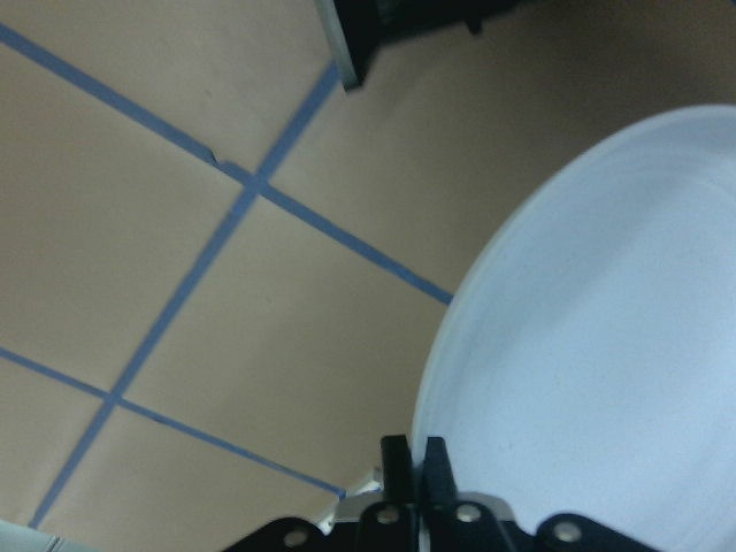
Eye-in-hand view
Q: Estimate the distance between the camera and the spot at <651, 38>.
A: About 11.4 inches.
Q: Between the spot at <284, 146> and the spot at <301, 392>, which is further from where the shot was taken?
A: The spot at <301, 392>.
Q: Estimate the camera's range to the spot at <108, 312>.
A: About 15.5 inches.
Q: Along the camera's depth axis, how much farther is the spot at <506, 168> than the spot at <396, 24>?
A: About 3.2 inches.
